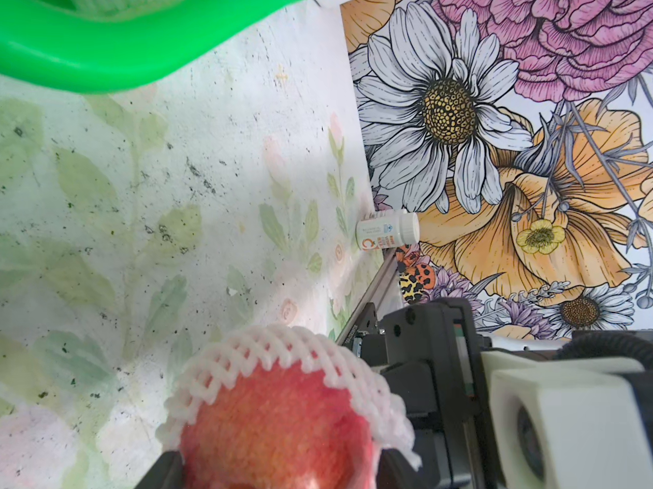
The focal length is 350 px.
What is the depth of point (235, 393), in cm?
9.3
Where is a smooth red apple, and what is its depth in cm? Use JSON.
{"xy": [276, 448], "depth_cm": 8.7}
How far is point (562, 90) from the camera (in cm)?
51.1
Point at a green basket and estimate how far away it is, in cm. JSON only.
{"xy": [7, 23], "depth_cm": 6.6}
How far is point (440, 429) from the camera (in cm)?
14.6
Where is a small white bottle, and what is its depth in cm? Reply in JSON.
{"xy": [390, 228], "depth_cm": 48.3}
